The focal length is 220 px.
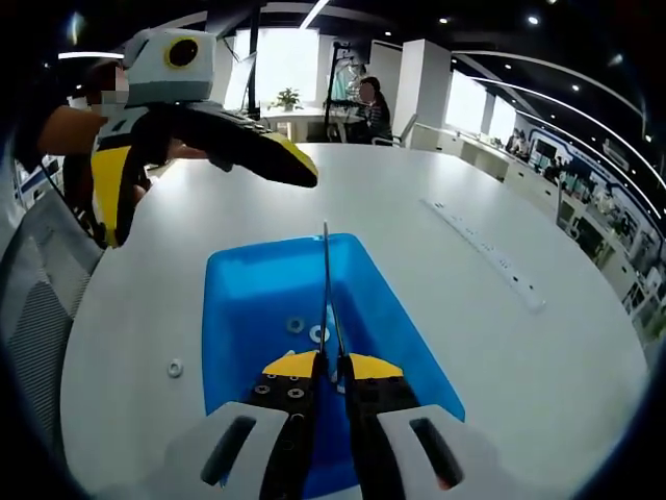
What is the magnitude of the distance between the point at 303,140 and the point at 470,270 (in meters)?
2.929

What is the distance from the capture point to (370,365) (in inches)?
3.73

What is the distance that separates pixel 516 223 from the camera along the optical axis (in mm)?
393

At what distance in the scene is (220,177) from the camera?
1.370 feet

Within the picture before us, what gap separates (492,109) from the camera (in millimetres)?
3437

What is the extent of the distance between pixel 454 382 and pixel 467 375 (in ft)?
0.054

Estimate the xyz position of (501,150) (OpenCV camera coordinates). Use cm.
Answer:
(338.9, -213.1, 312.2)

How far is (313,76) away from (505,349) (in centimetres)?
422.4

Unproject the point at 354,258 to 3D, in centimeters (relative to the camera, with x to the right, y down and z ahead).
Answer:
(1.7, 0.3, 18.4)

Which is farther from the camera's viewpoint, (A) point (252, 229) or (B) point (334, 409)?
(A) point (252, 229)

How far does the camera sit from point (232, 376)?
0.405ft

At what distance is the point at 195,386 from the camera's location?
0.389 feet

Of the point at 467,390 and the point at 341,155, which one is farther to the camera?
the point at 341,155

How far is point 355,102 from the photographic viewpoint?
1575 mm

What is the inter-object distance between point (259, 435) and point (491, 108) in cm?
630.8

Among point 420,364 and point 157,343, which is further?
point 157,343

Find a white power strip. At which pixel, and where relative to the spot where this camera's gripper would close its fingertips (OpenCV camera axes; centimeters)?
[479, 246], offset (22.4, -7.6, 16.6)

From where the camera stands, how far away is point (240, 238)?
0.260 metres
